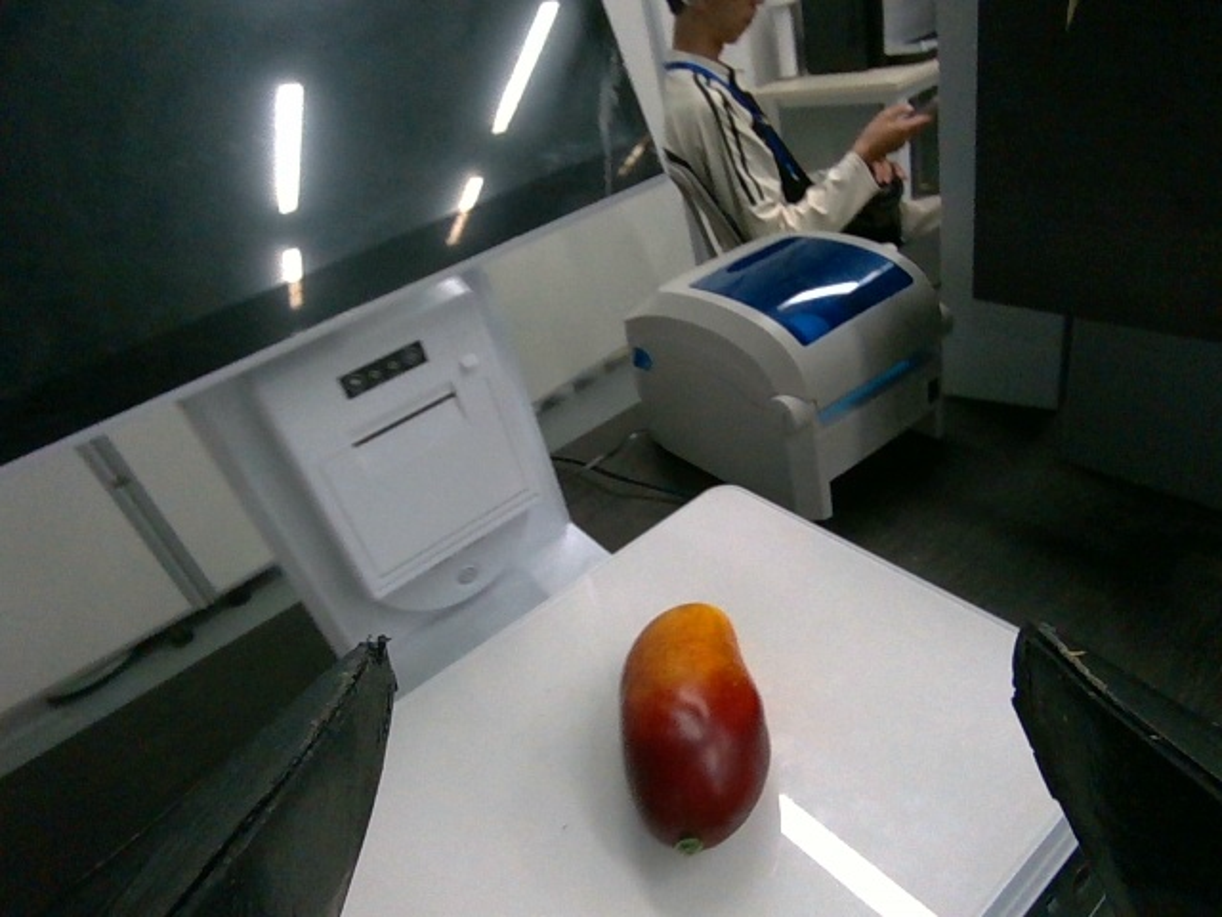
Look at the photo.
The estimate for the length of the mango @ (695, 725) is eleven centimetres.
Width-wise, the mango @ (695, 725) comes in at six centimetres.
